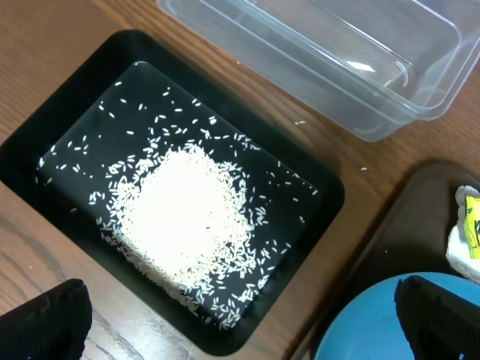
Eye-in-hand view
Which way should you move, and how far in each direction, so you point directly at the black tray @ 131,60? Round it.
Left: 0.12 metres, up: 0.04 metres

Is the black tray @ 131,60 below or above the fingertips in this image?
Above

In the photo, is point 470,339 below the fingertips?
Yes

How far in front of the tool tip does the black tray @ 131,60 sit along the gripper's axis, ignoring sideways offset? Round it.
0.29 metres

